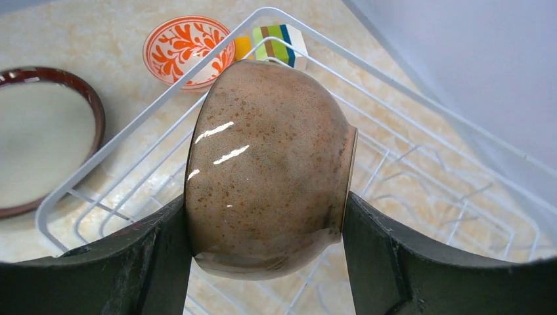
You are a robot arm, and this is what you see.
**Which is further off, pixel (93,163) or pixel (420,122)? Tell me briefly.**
Of pixel (93,163) and pixel (420,122), the one sitting further away is pixel (420,122).

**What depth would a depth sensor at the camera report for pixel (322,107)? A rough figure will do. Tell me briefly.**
Pixel (322,107) has a depth from the camera of 13 cm.

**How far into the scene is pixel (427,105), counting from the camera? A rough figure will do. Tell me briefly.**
The estimated depth of pixel (427,105) from the camera is 29 cm.

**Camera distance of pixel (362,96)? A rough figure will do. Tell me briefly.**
Pixel (362,96) is at a depth of 42 cm.

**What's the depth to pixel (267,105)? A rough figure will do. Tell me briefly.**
Pixel (267,105) appears at a camera distance of 12 cm.

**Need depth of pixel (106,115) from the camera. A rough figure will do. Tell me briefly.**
In camera coordinates, pixel (106,115) has a depth of 38 cm.

